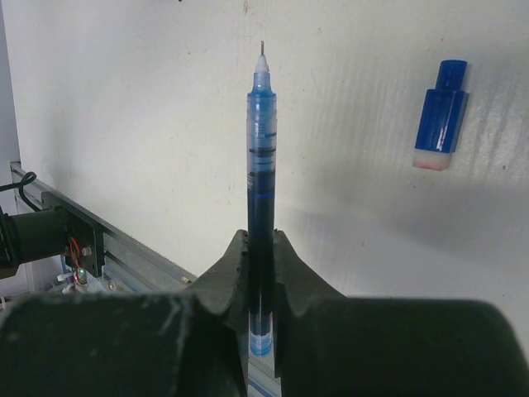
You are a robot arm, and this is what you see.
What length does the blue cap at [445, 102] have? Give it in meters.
I'd say 0.03 meters.
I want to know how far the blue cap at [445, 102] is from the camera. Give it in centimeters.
12 centimeters.
